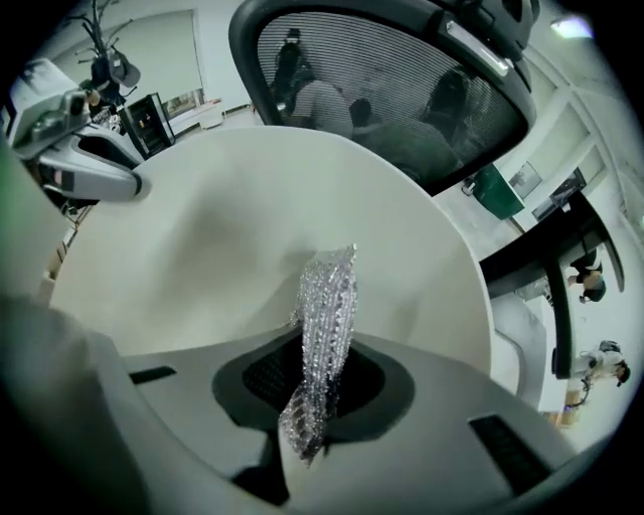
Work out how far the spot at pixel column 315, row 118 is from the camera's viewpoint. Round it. approximately 20 centimeters
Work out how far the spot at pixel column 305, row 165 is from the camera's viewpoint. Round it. approximately 12 centimeters
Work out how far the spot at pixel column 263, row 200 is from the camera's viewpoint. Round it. approximately 14 centimeters
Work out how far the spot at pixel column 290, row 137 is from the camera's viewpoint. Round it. approximately 11 centimeters
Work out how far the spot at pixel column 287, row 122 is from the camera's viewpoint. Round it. approximately 20 centimeters
